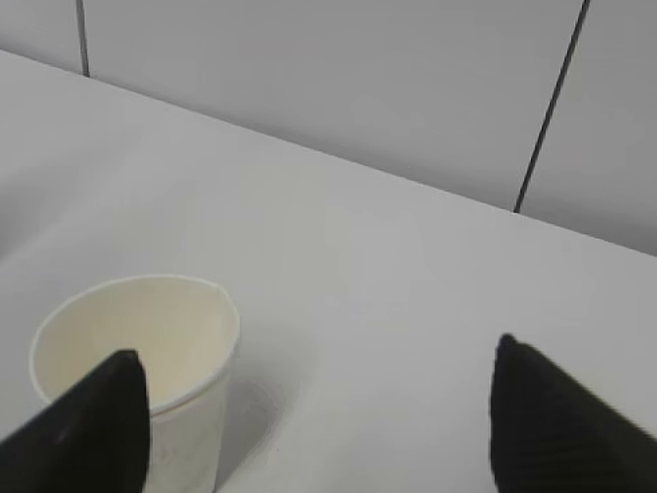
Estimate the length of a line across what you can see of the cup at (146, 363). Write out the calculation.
True size ≈ 9.0 cm
Endpoints: (95, 286), (216, 468)
Apparent size = √((216 − 95)² + (468 − 286)²) = 219 px
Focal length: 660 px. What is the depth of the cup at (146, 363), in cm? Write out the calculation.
Depth = focal length × true size ÷ apparent size = 660 × 9.0 ÷ 219 = 27.1 cm
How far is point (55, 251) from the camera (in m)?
0.42
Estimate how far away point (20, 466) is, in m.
0.08
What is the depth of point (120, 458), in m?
0.10
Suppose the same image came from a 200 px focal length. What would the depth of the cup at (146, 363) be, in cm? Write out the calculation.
Depth = focal length × true size ÷ apparent size = 200 × 9.0 ÷ 219 = 8.2 cm
